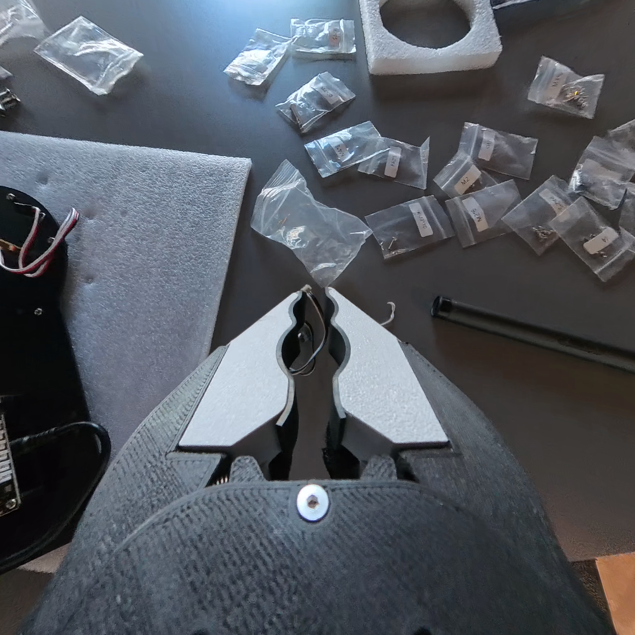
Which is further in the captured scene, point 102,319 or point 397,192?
point 397,192

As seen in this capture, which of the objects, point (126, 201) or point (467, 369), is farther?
point (126, 201)

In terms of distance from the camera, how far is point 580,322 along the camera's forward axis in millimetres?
199

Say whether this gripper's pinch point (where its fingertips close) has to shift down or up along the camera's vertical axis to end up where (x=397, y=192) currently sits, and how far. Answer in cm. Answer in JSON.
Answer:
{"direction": "up", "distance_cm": 9.2}

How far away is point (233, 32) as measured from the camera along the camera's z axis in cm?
26.0

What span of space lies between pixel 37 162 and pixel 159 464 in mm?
311

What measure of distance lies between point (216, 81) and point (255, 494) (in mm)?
332

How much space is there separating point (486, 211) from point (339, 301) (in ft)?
0.567

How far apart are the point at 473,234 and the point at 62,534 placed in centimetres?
34.9

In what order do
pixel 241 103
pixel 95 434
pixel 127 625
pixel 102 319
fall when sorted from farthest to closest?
pixel 241 103 → pixel 102 319 → pixel 95 434 → pixel 127 625

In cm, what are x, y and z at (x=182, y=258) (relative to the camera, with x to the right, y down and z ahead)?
(-10.6, -4.6, 20.9)

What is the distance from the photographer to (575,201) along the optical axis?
0.217 meters

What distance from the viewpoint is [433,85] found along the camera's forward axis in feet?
0.806

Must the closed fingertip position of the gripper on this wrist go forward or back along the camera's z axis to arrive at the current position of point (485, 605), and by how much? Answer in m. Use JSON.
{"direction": "back", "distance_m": 0.114}

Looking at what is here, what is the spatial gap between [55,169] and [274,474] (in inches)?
12.03

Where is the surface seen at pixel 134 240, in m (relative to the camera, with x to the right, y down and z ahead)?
(-0.146, -0.061, 0.212)

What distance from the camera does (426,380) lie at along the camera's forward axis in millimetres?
81

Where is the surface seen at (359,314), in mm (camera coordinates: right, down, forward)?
(18, -2, 116)

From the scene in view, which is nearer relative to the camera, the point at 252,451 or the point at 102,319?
the point at 252,451

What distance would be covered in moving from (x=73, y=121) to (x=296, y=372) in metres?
0.302

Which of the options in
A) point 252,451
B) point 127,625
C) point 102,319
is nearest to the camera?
point 127,625

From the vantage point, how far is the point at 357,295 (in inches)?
8.08

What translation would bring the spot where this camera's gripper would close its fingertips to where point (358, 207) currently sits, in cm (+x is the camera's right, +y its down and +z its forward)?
(3.5, -7.8, 6.8)

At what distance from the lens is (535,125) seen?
23.6 centimetres

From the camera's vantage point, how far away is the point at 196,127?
0.238 m

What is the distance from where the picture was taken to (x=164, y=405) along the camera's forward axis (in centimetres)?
7.4

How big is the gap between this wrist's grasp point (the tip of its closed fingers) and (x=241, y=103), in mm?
215
